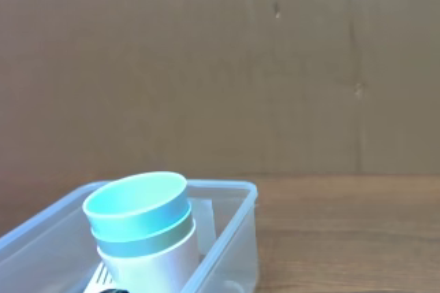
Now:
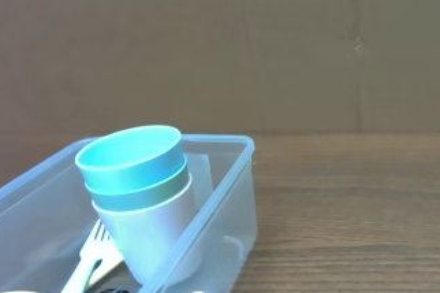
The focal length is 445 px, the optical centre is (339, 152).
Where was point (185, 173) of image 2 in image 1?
[189, 219]
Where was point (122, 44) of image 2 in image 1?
[129, 87]
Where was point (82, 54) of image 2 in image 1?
[91, 96]
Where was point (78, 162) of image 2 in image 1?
[86, 209]
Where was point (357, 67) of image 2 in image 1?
[358, 112]
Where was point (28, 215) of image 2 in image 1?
[33, 260]
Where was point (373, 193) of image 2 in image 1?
[374, 237]
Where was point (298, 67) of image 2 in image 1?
[300, 111]
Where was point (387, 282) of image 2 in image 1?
out of view
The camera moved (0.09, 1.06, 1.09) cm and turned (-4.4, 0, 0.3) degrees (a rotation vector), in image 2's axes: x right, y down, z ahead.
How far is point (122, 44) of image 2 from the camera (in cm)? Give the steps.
Same point in image 1: (129, 87)
Lens distortion: small
Corrected for the turn = (129, 87) rotated by (4.4, 0, -0.3) degrees = (126, 53)
Shift in y = 53 − 44 = 9 px, too small to triangulate
Depth by eye ≈ 64.5 cm
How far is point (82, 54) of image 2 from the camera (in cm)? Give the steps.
Same point in image 1: (91, 96)
Lens distortion: small
Corrected for the turn = (91, 96) rotated by (4.4, 0, -0.3) degrees = (87, 62)
Shift in y = 62 − 54 = 8 px, too small to triangulate
Depth by eye ≈ 66.4 cm
